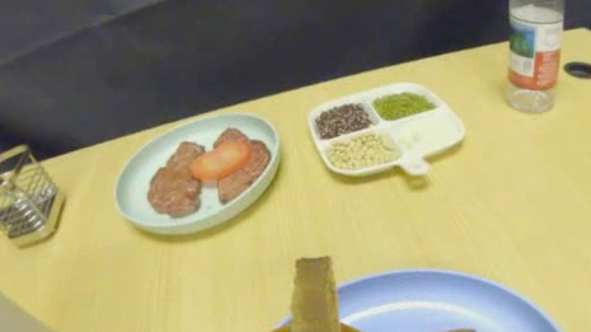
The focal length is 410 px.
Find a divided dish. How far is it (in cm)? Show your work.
Position in the image: (387, 129)
Edge pixels: (319, 151), (458, 116)
Apparent size = √((458 - 319)² + (151 - 116)²) = 143 px
Physical size ≈ 16.6 cm
Depth = focal length × physical size / apparent size = 410 × 16.6 / 143 = 47.6 cm
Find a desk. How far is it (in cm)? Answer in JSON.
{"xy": [524, 193], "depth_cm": 34.5}
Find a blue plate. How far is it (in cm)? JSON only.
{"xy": [454, 309], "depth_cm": 24.7}
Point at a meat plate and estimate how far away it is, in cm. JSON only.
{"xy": [200, 171], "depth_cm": 44.3}
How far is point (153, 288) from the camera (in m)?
0.323
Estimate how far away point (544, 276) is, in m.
0.265
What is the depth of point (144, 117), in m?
0.709
